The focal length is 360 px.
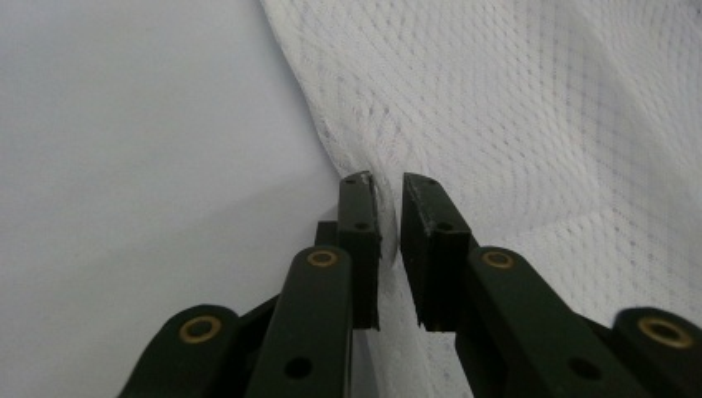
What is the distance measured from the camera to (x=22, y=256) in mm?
94

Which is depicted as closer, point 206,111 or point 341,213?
point 341,213

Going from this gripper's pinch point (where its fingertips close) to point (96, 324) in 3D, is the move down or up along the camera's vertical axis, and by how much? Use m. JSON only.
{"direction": "down", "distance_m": 0.026}

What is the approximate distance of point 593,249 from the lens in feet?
0.460

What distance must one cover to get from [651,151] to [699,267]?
0.171 ft

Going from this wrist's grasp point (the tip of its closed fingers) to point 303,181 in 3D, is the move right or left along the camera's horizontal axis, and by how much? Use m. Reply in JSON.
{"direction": "left", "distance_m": 0.025}

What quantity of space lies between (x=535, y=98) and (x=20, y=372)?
19.7 cm

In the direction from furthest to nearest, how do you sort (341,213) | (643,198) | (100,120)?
(643,198) > (100,120) > (341,213)

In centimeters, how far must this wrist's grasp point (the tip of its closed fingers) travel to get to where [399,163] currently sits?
1.9

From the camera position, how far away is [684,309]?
0.142 meters

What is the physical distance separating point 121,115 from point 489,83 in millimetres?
137

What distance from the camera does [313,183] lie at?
0.379 feet

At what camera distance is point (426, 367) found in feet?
0.332

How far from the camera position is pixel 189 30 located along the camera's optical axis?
122 mm

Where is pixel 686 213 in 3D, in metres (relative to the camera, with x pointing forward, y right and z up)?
(0.155, 0.147, -0.006)

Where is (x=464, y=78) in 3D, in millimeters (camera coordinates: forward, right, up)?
(146, 47, 49)

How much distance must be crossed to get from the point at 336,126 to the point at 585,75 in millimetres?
131

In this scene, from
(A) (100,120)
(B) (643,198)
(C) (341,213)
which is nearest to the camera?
(C) (341,213)

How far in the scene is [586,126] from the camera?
161mm

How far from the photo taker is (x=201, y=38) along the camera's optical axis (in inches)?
4.82

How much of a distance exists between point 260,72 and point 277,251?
0.063 metres

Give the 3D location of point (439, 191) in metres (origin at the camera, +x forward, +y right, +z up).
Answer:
(0.092, 0.023, 0.002)

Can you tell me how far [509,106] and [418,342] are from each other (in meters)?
0.104

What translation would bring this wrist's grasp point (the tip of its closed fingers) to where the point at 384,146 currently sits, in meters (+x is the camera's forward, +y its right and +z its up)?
(0.003, 0.001, 0.023)

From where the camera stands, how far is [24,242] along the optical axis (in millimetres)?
95

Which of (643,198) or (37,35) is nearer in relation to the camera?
(37,35)

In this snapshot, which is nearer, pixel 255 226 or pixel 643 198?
pixel 255 226
